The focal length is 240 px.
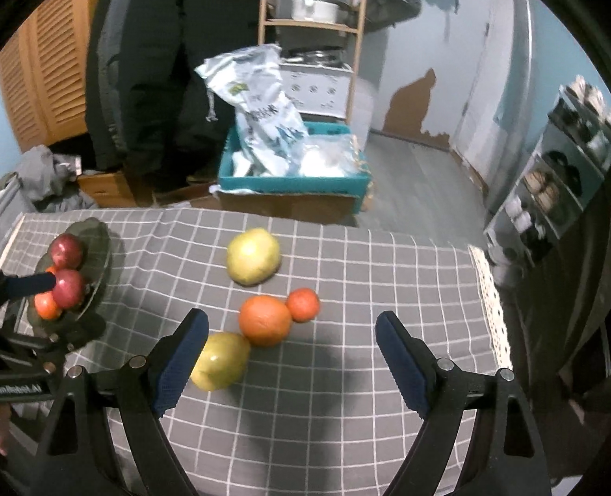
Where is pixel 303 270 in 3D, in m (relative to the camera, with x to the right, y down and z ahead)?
(-0.002, 0.033, 0.360)

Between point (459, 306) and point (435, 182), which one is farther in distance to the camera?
point (435, 182)

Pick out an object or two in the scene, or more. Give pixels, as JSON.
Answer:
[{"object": "dark glass plate", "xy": [99, 247]}]

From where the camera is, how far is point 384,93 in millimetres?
1278

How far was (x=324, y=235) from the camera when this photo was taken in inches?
14.94

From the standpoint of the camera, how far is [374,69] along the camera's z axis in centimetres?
80.7

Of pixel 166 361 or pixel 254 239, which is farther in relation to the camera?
pixel 254 239

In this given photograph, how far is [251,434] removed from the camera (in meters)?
0.208

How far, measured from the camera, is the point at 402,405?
24.7 centimetres

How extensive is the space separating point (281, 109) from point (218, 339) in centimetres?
58.1

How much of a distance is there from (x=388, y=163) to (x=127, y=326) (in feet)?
4.565

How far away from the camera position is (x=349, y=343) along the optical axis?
30.3 centimetres

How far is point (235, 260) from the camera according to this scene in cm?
29.9

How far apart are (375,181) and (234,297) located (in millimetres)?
1033

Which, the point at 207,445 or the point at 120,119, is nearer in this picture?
the point at 207,445

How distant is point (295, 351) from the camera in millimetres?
290

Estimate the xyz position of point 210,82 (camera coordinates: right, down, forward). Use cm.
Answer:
(-19.9, -36.1, 40.6)

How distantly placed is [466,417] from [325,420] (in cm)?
21.5
